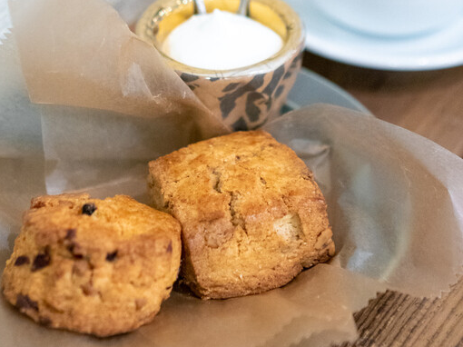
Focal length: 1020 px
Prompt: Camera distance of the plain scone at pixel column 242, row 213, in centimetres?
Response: I'd estimate 34.6 centimetres.

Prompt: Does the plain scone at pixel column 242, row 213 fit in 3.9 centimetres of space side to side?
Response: no

